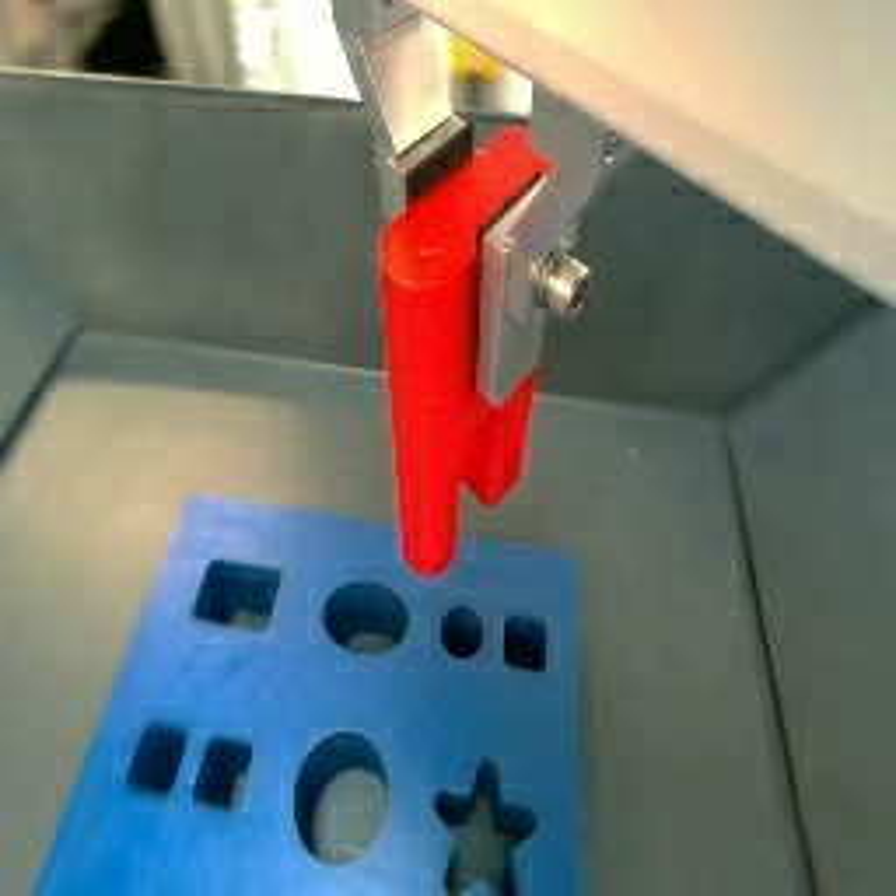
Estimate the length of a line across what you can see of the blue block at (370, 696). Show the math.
True size ≈ 22.9 cm
Endpoints: (113, 696), (575, 696)
Size in the image = 575 − 113 = 462 px
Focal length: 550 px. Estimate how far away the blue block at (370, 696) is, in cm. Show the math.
Depth = focal length × true size / size in the image = 550 × 22.9 / 462 = 27.3 cm
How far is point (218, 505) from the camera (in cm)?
32.3
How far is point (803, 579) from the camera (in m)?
0.33
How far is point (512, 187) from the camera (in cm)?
12.8
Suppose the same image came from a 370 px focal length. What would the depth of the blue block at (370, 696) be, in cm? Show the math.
Depth = focal length × true size / size in the image = 370 × 22.9 / 462 = 18.3 cm
